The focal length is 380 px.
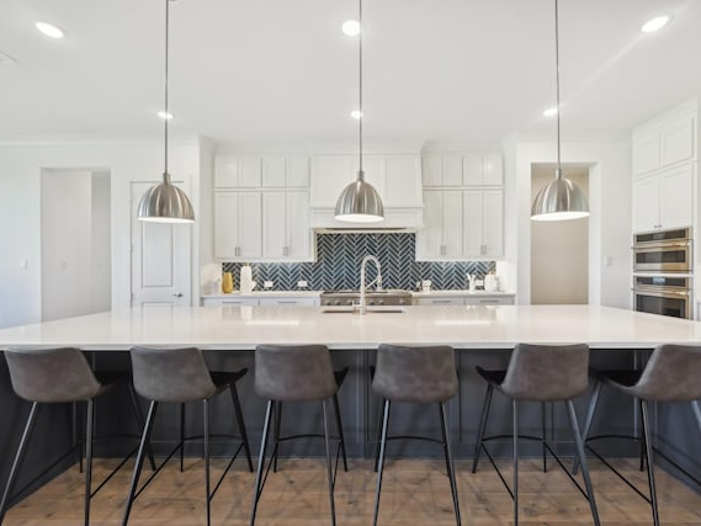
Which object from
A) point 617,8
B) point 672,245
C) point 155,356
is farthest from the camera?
point 672,245

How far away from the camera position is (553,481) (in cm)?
206

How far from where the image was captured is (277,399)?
1.68 meters

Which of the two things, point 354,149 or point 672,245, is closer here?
point 672,245

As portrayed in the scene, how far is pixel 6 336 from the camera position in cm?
190

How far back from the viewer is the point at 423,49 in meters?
2.56

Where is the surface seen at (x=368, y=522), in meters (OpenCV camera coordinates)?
(0.09, 1.21, 1.77)

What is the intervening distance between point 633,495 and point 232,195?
4501mm

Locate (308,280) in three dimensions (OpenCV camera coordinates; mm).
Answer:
(-538, 225, 4953)

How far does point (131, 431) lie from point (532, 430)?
2.42 m

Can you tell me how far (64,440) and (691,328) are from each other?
11.7ft

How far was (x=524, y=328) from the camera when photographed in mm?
2012

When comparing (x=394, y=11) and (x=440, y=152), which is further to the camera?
(x=440, y=152)

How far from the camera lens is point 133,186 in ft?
14.5

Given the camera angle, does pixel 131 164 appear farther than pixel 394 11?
Yes

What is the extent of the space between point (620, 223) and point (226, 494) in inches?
179

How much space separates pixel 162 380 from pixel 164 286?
3019 mm

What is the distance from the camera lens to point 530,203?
4322mm

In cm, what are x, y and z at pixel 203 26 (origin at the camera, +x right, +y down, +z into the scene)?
(-90, -145, 236)

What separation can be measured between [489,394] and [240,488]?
1436 millimetres

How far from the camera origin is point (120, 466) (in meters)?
2.15

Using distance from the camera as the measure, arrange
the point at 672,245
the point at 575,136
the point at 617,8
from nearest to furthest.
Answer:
the point at 617,8 → the point at 672,245 → the point at 575,136

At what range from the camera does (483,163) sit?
15.0ft
